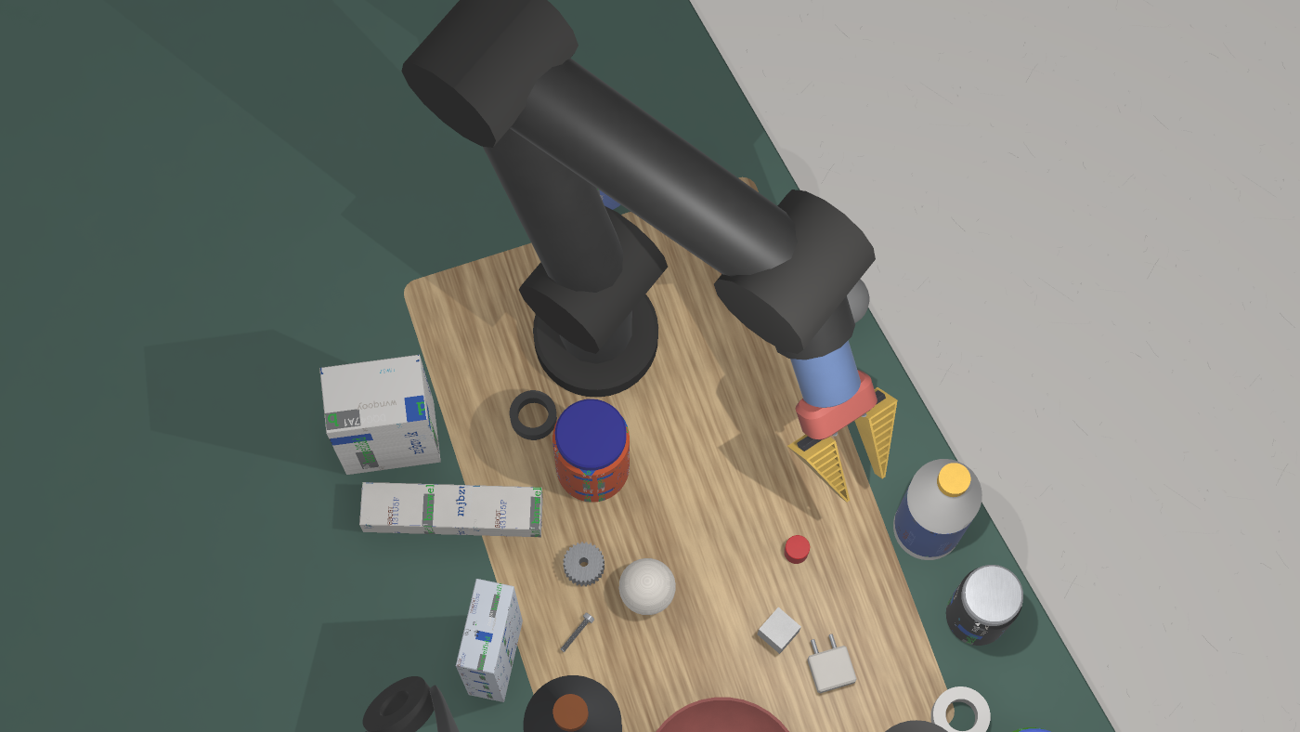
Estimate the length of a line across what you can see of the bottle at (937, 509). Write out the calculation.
Real span ≈ 6.8 cm
Edge pixels: (905, 493), (969, 525)
Span in the image = √((969 - 905)² + (525 - 493)²) = 72 px
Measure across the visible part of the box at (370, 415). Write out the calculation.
Real span ≈ 10.5 cm
Edge pixels: (325, 422), (433, 407)
Span in the image = √((433 - 325)² + (422 - 407)²) = 109 px
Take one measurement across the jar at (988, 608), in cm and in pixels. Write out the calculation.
Real span ≈ 6.2 cm
Edge pixels: (958, 585), (1010, 624)
Span in the image = √((1010 - 958)² + (624 - 585)²) = 65 px
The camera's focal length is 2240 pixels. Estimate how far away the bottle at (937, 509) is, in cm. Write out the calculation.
Depth = focal length · real span / span in the image = 2240 · 6.8 / 72 = 211.6 cm
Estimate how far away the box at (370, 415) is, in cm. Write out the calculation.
Depth = focal length · real span / span in the image = 2240 · 10.5 / 109 = 215.8 cm
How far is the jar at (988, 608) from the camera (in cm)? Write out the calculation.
Depth = focal length · real span / span in the image = 2240 · 6.2 / 65 = 213.7 cm
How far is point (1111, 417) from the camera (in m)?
3.044
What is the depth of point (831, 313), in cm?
197.4
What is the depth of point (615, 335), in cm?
223.4
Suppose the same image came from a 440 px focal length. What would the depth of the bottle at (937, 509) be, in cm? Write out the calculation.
Depth = focal length · real span / span in the image = 440 · 6.8 / 72 = 41.6 cm
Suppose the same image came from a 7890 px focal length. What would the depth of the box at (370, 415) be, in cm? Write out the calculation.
Depth = focal length · real span / span in the image = 7890 · 10.5 / 109 = 760.0 cm
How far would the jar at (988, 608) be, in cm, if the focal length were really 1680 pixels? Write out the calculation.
Depth = focal length · real span / span in the image = 1680 · 6.2 / 65 = 160.2 cm
